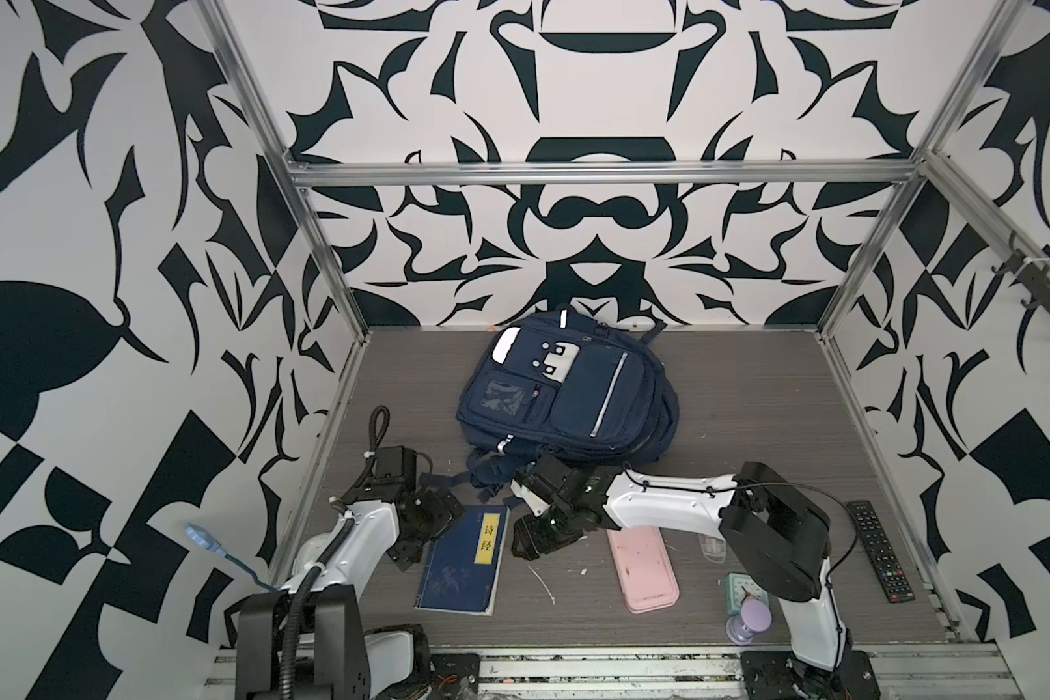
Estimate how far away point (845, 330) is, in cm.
125.3
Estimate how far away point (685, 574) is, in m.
0.841
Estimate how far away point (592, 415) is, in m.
1.001
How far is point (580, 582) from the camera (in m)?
0.855
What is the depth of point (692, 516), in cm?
55.7
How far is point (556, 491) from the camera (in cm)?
70.9
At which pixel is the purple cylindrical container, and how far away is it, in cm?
(755, 616), 73.1 cm
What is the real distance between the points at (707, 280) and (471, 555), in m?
0.814
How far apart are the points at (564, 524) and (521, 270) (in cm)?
63.3
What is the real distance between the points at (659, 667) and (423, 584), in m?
0.409
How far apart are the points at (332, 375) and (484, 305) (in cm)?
40.1
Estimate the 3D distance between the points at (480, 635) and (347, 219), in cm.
86.2
